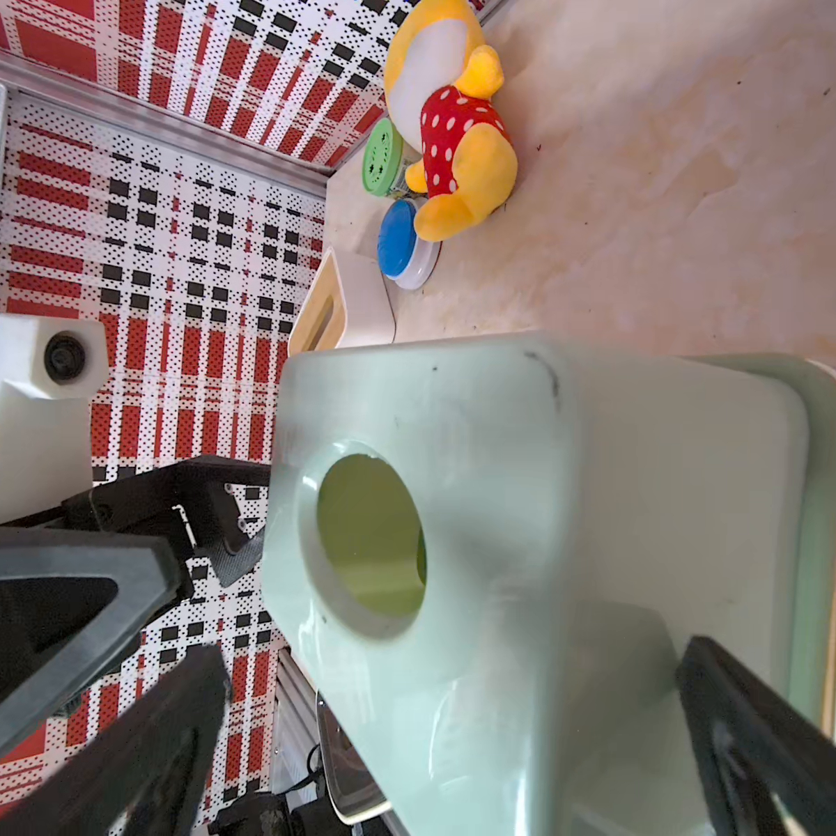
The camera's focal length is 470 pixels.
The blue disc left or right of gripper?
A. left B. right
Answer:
A
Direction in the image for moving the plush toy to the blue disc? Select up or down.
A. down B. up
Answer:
A
